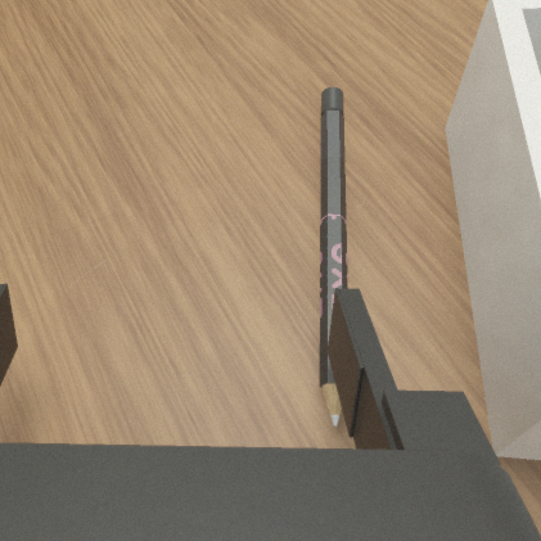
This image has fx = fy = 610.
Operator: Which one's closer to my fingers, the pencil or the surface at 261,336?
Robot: The surface at 261,336.
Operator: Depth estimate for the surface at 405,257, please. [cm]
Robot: 19.3 cm.
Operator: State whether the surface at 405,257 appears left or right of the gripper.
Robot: Right.
